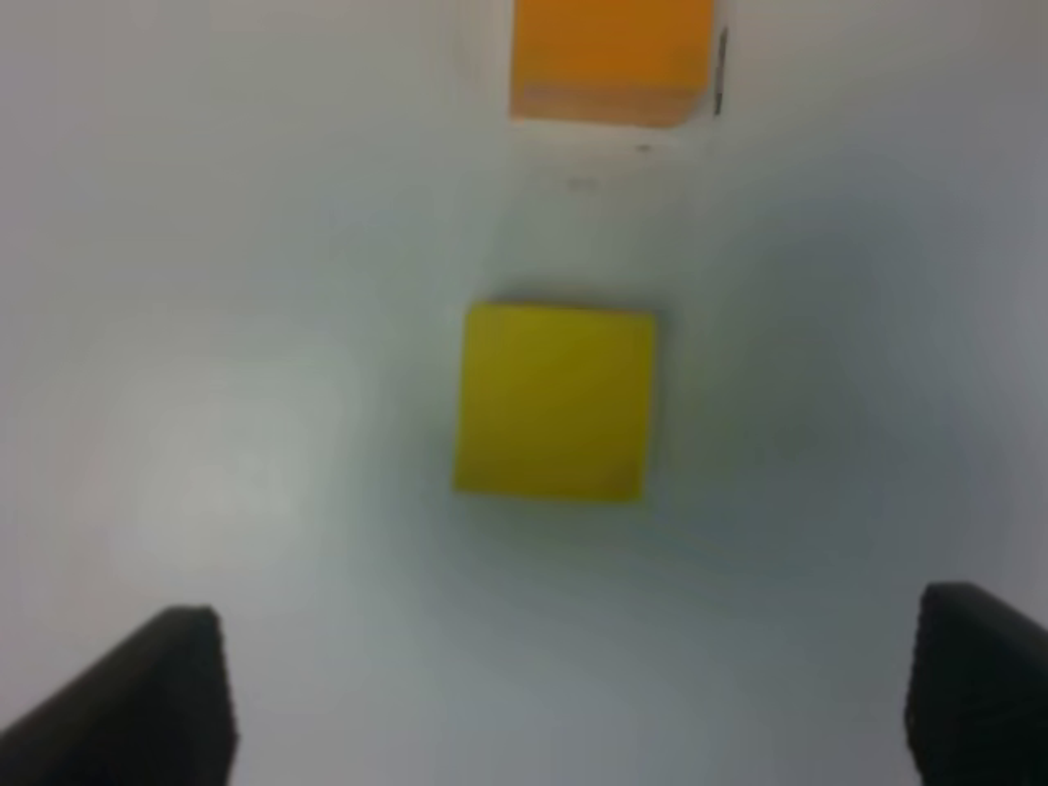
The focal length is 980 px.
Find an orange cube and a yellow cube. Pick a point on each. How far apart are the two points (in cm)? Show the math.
Orange cube: at (614, 56), depth ≈ 19.4 cm
Yellow cube: at (557, 402), depth ≈ 19.9 cm
Offset across the image ≈ 6.8 cm
Depth offset = 19.9 − 19.4 = 0.5 cm
Straight-line distance = √(offset across the image² + depth offset²) = √(6.8² + 0.5²) = 6.8 cm
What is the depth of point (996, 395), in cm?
23.8
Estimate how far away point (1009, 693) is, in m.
0.097
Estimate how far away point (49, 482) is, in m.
0.231
